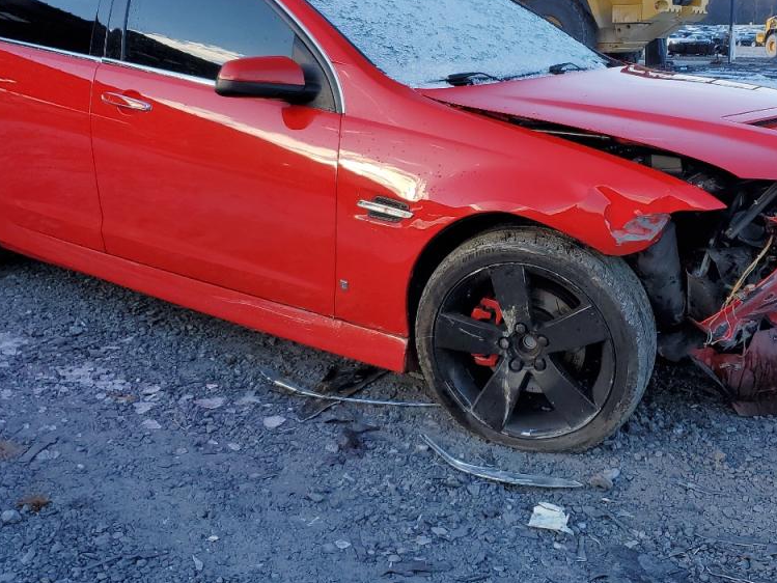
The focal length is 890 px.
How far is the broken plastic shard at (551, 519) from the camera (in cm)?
245.5
